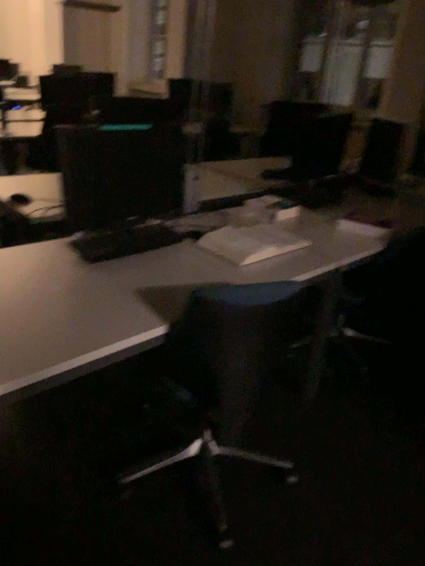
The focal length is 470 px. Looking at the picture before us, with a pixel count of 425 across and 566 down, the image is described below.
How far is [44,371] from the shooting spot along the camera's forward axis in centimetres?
111

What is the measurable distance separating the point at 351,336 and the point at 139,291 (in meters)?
1.65

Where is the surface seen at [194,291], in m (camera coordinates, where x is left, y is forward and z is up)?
(0.05, 1.36, -0.04)

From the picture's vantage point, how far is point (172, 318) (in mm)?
1374

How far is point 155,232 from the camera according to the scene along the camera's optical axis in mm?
1877

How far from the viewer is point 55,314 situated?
132cm

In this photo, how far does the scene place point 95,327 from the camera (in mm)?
1276

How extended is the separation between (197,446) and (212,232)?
86 cm

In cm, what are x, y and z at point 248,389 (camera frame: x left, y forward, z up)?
(-11, 145, -34)

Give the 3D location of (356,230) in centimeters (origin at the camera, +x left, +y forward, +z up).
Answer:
(-66, 218, 22)

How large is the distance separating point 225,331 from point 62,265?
2.11ft

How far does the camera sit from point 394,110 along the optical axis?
9.41ft

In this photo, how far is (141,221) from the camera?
74.7 inches

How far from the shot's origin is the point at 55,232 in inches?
86.9

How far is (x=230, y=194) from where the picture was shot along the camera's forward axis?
91.3 inches

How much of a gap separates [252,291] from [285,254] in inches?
23.0
